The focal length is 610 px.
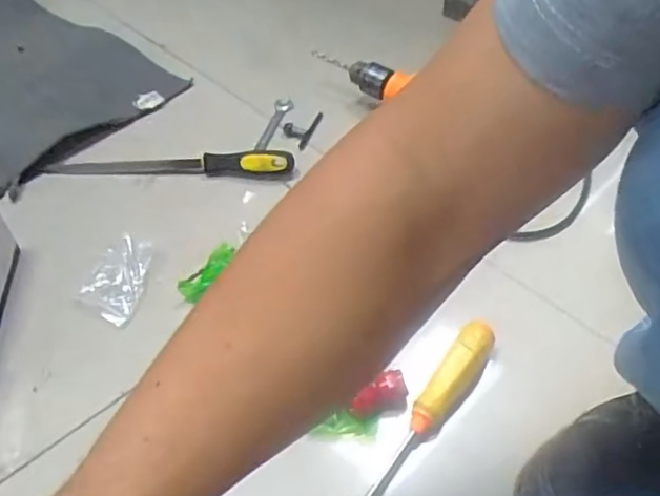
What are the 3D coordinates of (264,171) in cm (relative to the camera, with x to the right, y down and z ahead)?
(-7.8, -9.0, 72.4)

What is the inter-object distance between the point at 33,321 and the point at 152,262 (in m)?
0.125

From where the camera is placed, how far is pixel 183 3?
115.4 centimetres

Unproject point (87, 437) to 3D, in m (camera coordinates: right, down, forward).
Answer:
(-0.203, 0.159, 0.512)

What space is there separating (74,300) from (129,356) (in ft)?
0.310

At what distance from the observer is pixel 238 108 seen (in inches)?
33.34

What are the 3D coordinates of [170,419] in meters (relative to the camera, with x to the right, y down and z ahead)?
(-0.065, 0.070, 0.248)

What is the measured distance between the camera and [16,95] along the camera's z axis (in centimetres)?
86.0

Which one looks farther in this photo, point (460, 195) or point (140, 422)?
point (140, 422)

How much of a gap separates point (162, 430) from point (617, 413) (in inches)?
14.25

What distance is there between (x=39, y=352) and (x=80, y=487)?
35.2 cm

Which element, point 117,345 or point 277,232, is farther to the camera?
point 117,345

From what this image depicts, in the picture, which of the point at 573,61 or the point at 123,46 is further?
the point at 123,46

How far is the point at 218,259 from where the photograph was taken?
0.636 meters

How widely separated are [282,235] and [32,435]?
1.291 ft

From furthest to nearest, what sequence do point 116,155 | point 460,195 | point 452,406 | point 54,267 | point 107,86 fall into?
point 107,86 > point 116,155 > point 54,267 > point 452,406 > point 460,195

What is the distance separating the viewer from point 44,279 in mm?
629

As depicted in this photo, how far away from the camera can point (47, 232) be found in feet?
2.235

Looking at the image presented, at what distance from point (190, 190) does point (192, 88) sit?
0.191 m

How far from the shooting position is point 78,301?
1.991 feet

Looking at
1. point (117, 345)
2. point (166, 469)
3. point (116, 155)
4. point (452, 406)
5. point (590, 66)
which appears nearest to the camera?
point (590, 66)

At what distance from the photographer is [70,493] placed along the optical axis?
0.255m

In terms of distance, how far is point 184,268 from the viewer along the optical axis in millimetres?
630
